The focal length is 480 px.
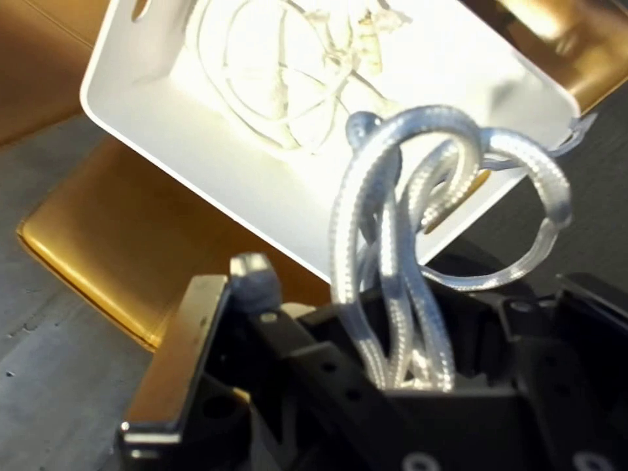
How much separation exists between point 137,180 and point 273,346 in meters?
0.50

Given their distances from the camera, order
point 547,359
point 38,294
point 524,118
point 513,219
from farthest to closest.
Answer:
point 513,219, point 38,294, point 524,118, point 547,359

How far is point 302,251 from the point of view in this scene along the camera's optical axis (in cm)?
53.8

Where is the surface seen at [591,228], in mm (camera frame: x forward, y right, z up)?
(1366, 784, 19)

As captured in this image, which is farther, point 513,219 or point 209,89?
point 513,219

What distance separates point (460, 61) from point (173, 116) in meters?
0.33

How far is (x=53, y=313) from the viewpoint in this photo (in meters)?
0.55

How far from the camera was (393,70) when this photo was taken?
544 millimetres

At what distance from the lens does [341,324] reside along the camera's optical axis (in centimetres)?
13.0

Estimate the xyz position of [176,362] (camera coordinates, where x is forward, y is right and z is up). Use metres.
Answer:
(0.102, -0.029, -0.027)

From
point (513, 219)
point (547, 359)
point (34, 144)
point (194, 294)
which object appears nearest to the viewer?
point (547, 359)

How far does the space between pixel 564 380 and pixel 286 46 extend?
531 millimetres

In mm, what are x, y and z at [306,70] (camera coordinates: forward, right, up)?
(562, -9, 194)

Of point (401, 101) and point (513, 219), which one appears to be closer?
point (401, 101)

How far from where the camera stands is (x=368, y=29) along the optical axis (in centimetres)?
51.9

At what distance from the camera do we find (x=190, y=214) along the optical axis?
580 mm

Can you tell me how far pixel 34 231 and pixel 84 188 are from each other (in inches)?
2.93

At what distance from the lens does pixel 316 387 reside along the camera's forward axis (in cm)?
8.9

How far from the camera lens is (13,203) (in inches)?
24.23

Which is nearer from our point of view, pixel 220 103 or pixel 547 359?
pixel 547 359

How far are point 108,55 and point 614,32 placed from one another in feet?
1.68

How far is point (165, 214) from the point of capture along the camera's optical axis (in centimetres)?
56.1

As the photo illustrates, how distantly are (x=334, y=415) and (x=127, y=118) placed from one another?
0.50 m
